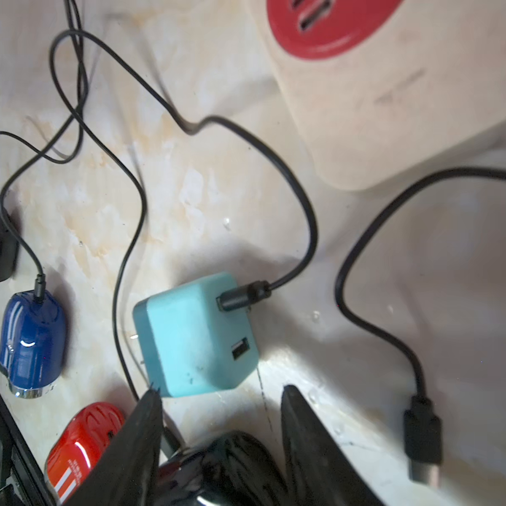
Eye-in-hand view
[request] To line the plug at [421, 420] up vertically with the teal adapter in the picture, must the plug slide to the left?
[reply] Yes
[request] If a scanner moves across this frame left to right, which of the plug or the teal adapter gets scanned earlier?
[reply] The teal adapter
